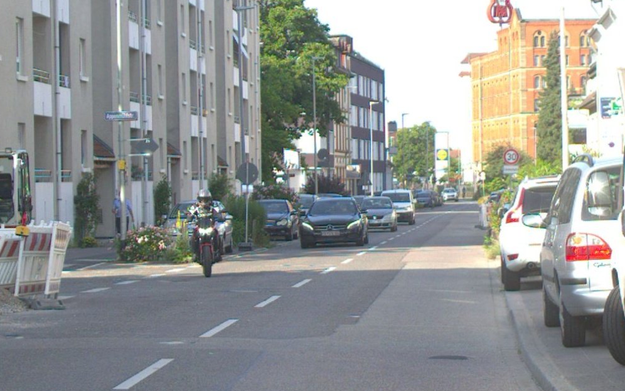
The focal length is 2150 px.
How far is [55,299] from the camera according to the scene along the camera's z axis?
28142 mm

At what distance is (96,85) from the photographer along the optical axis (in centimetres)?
6404

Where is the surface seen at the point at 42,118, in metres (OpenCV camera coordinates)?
(-7.12, -2.03, 56.71)

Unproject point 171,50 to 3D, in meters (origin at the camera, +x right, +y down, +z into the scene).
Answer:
(-5.19, -5.31, 79.19)

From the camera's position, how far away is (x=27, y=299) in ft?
92.8

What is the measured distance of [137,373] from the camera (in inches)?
700

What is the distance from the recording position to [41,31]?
187 feet

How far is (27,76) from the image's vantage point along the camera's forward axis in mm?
54759

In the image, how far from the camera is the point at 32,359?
19.2 meters

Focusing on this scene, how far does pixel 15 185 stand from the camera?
47.3 meters

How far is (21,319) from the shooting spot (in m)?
25.3

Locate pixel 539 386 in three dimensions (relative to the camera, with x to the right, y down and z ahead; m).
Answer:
(1.79, 1.49, 16.95)

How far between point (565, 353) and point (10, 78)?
3555 centimetres
